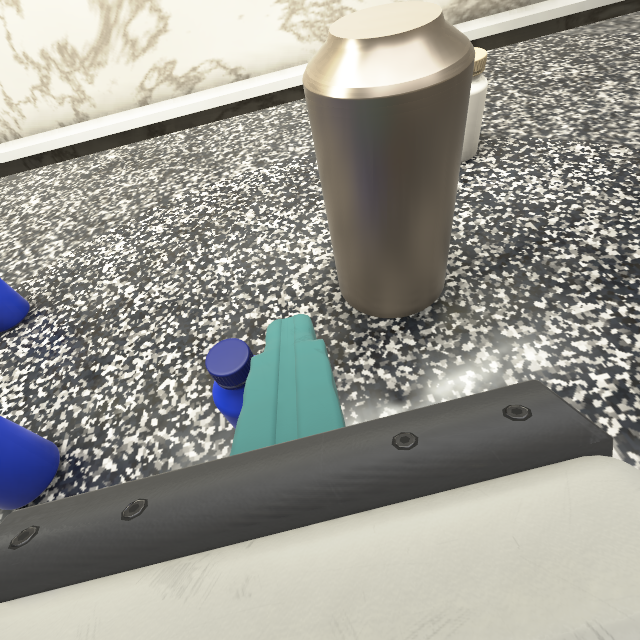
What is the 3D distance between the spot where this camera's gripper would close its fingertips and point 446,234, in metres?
0.14

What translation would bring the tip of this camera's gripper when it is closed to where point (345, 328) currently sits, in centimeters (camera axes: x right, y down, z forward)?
(3.4, -0.2, 11.7)

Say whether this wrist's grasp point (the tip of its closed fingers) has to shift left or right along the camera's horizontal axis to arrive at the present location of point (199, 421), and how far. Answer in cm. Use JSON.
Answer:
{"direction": "left", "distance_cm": 7.5}

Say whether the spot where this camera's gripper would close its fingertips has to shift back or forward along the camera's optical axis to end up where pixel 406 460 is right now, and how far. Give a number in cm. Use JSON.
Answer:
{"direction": "back", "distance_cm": 12.3}

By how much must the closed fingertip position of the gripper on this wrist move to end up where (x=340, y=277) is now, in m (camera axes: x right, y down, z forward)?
(0.030, -0.044, 0.119)

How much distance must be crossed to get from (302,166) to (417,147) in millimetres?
312

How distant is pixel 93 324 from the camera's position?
1.165ft

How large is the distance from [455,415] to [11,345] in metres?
0.43

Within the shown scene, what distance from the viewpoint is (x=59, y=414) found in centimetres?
29.6

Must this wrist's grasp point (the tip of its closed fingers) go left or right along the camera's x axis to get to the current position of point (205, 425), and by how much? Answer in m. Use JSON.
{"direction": "left", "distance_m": 0.070}

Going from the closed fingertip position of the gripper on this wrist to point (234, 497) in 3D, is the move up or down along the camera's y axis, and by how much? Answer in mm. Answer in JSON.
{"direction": "down", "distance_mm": 21}

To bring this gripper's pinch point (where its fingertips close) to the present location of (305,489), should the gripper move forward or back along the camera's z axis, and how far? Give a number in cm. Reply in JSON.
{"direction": "back", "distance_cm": 12.3}

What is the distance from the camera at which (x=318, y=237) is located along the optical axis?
38.1 cm

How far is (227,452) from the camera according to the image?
25.3 cm

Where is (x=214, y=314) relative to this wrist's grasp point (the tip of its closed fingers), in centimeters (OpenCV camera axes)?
(-8.3, -1.4, 15.2)

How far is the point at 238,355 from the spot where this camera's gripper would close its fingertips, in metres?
0.03

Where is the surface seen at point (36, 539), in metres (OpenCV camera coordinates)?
(-0.051, 0.039, 0.066)

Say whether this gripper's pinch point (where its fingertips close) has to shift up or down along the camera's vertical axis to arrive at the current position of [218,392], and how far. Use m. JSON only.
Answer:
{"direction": "down", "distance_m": 0.031}

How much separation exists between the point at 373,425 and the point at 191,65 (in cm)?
78.5

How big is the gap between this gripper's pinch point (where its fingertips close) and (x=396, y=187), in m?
0.10
